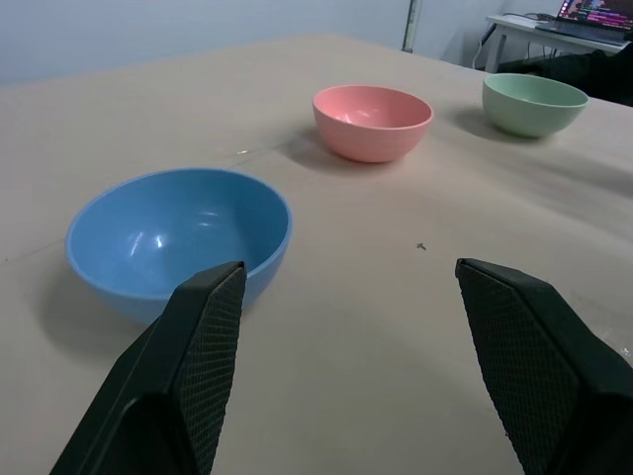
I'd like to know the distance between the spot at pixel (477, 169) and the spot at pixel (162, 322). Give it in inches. 16.7 in.
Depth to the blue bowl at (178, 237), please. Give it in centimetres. 28.3 cm.
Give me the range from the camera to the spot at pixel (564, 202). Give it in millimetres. 386 mm.
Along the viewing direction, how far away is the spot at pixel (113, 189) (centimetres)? 26.1 cm.
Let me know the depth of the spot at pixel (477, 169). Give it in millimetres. 428 mm.
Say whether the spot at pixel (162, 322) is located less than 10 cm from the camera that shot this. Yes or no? Yes.
